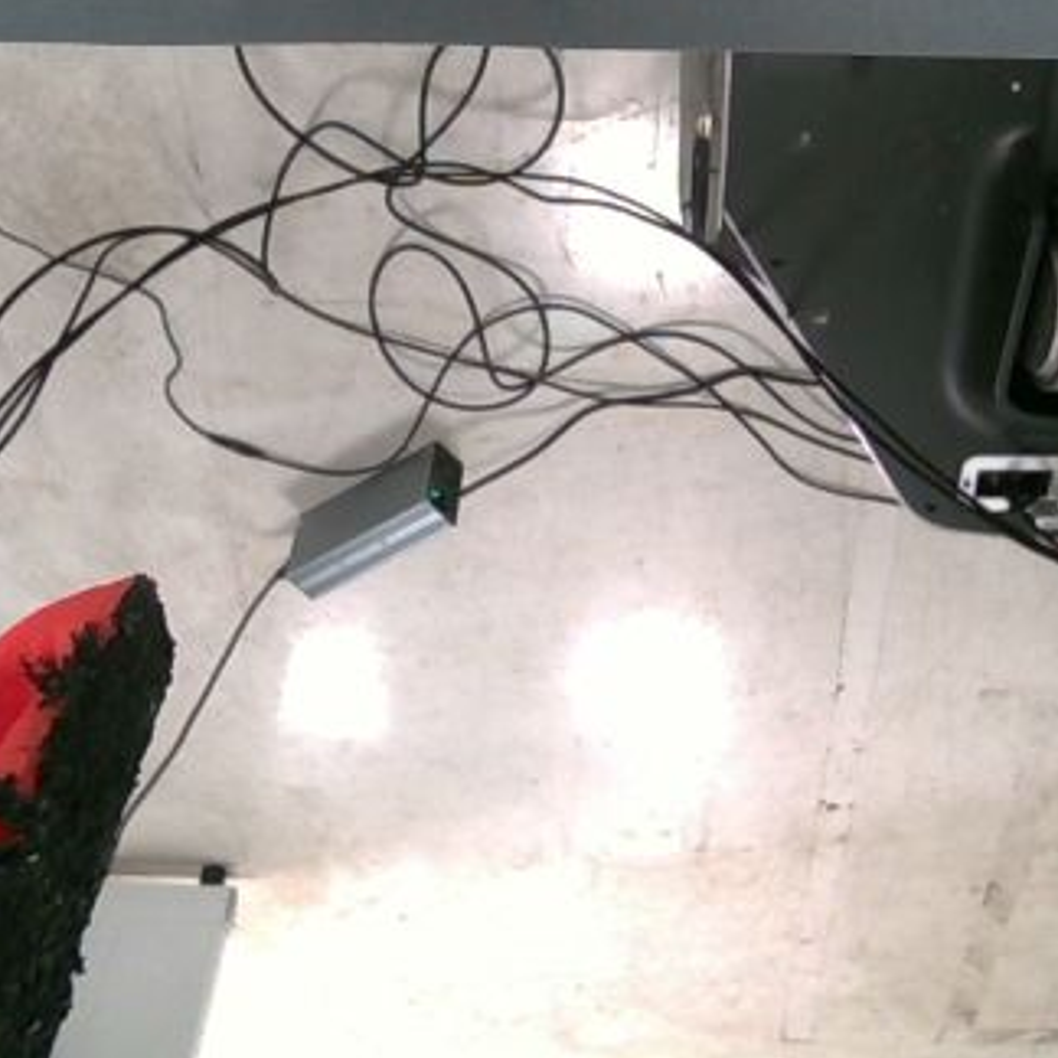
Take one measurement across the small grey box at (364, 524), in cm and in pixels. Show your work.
True span ≈ 21.8 cm
Endpoints: (288, 565), (461, 473)
Apparent span = √((461 − 288)² + (565 − 473)²) = 196 px
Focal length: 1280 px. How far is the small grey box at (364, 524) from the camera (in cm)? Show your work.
Distance from the camera = focal length × true span / apparent span = 1280 × 21.8 / 196 = 142.4 cm
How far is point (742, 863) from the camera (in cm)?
190.1
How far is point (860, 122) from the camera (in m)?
0.861
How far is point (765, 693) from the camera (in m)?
1.675
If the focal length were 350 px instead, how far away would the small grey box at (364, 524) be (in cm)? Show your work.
Distance from the camera = focal length × true span / apparent span = 350 × 21.8 / 196 = 38.9 cm
